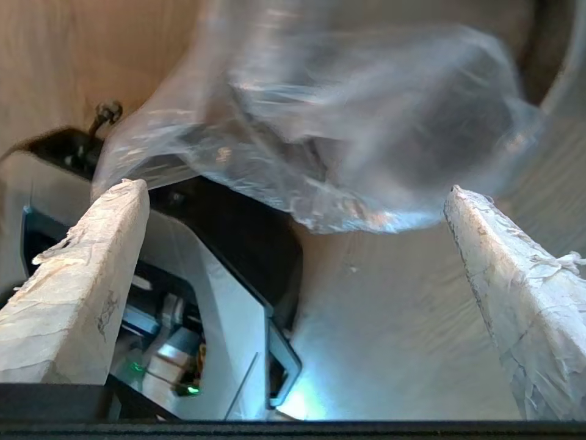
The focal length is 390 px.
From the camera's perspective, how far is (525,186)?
536 millimetres

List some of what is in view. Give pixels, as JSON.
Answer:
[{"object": "bag", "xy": [337, 135]}]

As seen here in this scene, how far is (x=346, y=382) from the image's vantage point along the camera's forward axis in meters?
0.92

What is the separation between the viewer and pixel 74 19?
1.967ft

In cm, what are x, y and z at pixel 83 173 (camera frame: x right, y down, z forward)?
(-24.0, -5.4, 43.4)

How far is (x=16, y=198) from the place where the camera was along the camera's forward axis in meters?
0.49

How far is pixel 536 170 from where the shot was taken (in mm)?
520

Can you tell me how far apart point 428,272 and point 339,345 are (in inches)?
11.32

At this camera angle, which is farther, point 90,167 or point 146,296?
point 146,296

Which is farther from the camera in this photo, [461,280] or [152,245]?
[461,280]

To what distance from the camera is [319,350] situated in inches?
35.23

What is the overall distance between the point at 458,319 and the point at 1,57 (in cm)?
95.7

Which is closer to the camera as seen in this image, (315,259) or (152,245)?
(152,245)

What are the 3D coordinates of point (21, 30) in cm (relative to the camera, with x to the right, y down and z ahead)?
(-46.6, -32.6, 64.0)

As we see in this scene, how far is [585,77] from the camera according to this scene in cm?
45.9

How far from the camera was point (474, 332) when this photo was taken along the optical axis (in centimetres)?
71.6

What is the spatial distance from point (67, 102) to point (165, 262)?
17.26 inches

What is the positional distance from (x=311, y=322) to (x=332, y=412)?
1.011ft
